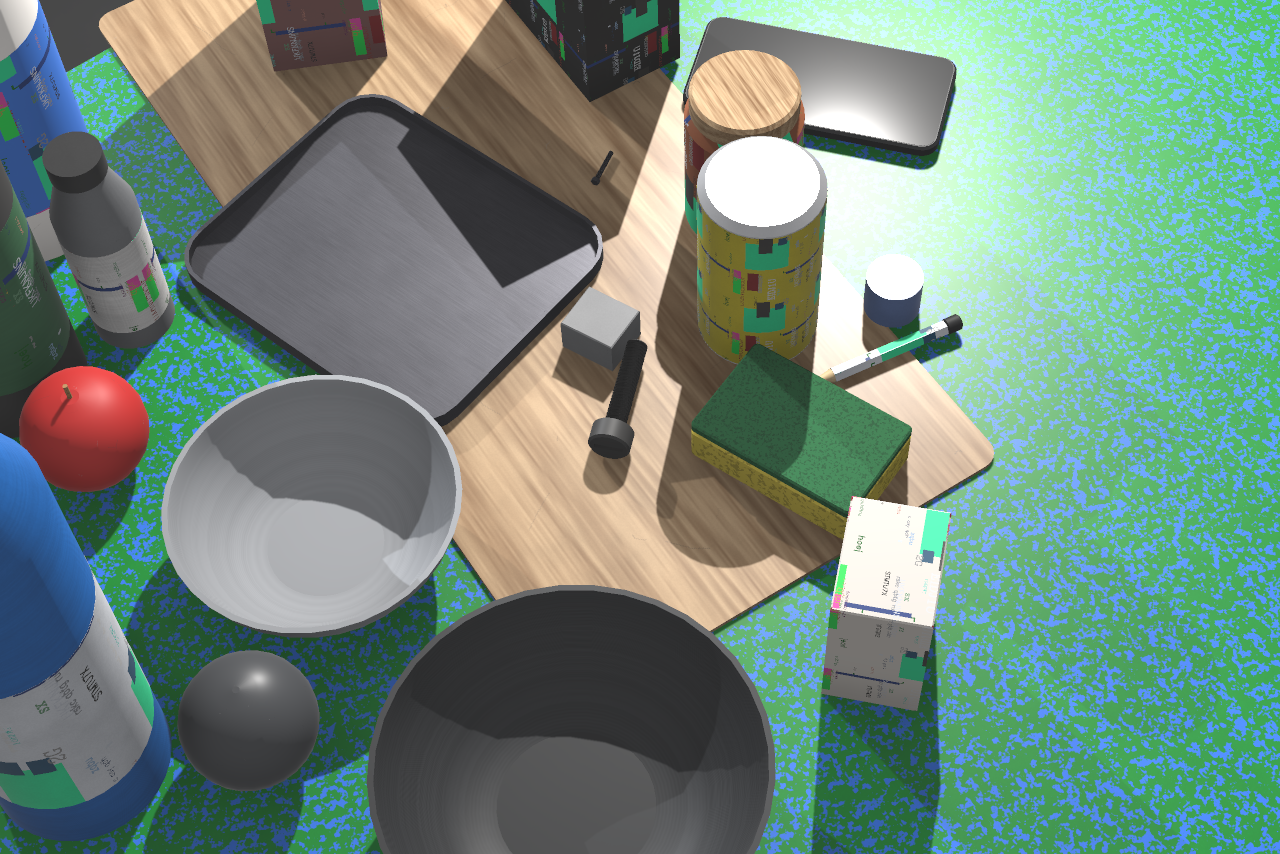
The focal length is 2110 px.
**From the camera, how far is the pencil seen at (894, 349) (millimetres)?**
1142

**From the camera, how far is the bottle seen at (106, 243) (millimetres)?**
1092

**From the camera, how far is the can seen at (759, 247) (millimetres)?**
1054

